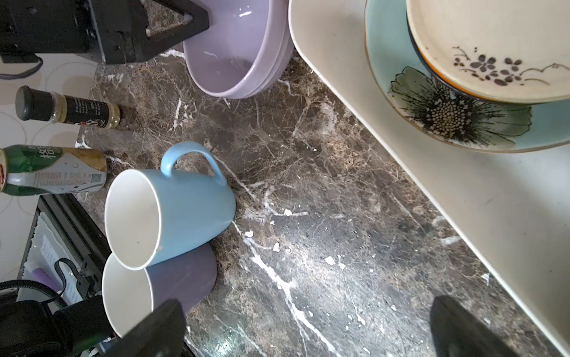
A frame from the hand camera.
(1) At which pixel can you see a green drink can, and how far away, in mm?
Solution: (49,172), 384 mm
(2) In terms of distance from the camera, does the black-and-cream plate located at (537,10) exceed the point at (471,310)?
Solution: no
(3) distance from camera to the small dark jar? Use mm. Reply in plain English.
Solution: Around 380 mm.
